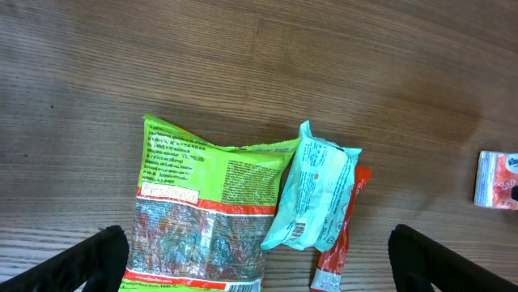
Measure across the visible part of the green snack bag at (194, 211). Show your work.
Physical span: about 12.3 cm
Edge pixels: (136, 203), (271, 222)
Span in pixels = sqrt((271 - 136)^2 + (222 - 203)^2) = 136 px
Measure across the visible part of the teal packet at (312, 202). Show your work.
Physical span: about 11.0 cm
Edge pixels: (297, 248), (332, 142)
Span in pixels = sqrt((332 - 297)^2 + (248 - 142)^2) = 112 px
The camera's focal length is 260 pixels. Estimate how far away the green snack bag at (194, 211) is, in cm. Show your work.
Distance = focal length * physical span / span in pixels = 260 * 12.3 / 136 = 23.5 cm
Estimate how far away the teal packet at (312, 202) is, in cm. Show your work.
Distance = focal length * physical span / span in pixels = 260 * 11.0 / 112 = 25.5 cm
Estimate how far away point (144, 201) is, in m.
0.23
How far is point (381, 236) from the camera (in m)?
0.32
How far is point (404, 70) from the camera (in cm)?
31.4
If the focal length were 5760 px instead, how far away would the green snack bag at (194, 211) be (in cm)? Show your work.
Distance = focal length * physical span / span in pixels = 5760 * 12.3 / 136 = 520.9 cm
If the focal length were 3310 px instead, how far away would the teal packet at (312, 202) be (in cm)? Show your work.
Distance = focal length * physical span / span in pixels = 3310 * 11.0 / 112 = 325.1 cm
